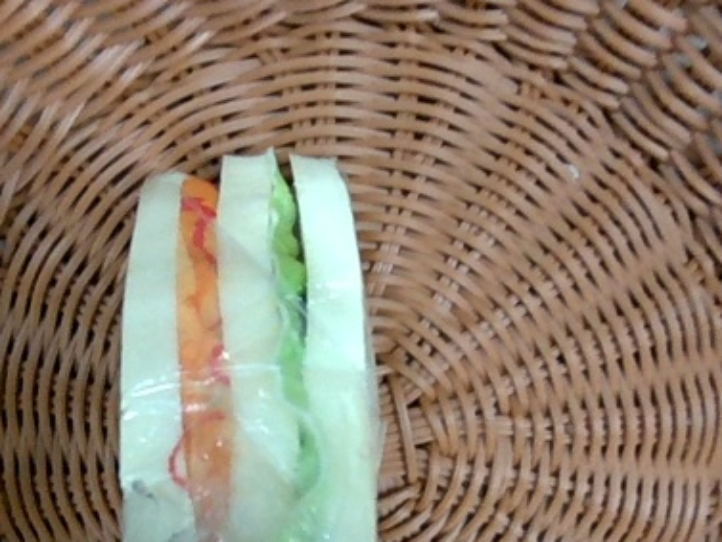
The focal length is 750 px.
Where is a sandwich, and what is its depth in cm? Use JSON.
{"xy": [246, 454], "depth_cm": 12.5}
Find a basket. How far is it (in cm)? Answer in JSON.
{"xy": [629, 359], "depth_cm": 19.8}
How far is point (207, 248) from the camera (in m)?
0.144
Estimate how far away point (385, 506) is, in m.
0.204
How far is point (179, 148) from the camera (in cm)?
19.6
